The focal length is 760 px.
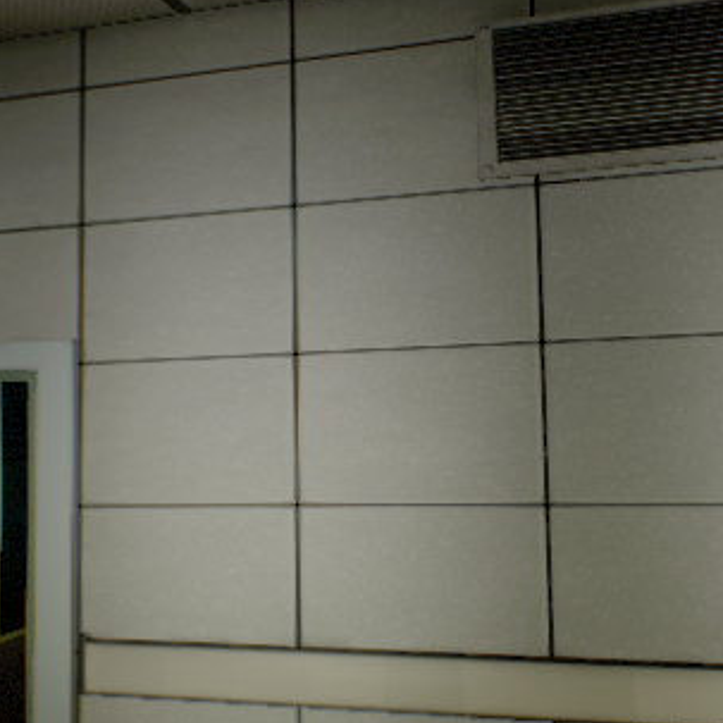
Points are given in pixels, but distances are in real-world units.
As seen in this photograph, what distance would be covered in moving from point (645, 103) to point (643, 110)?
22 mm

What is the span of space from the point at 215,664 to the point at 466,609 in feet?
2.74

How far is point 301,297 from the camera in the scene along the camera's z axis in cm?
258

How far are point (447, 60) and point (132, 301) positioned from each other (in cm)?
135

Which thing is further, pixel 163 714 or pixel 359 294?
pixel 163 714

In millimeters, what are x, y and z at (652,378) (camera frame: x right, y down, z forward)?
(853, 49, 2111)

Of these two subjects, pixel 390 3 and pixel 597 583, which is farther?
pixel 390 3

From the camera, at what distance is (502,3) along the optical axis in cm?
234

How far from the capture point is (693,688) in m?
1.98

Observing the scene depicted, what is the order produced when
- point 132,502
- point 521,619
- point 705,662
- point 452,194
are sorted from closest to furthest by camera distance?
point 705,662, point 521,619, point 452,194, point 132,502

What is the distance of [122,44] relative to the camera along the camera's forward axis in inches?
114

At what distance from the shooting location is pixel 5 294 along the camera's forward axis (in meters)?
3.05

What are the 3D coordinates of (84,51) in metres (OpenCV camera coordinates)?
(-0.95, -1.11, 2.96)

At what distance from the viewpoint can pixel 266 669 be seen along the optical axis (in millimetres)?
2512

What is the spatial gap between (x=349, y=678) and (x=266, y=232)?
1443 mm

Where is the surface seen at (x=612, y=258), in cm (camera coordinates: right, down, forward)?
(75, -31, 217)

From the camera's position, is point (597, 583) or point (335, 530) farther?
point (335, 530)

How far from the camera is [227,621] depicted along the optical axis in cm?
263

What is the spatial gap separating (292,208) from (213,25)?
72cm

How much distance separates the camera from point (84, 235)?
2.93 meters

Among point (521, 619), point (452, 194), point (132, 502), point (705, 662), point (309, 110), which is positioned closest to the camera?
point (705, 662)

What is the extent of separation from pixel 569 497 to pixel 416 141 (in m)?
1.21

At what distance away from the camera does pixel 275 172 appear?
2.64 metres
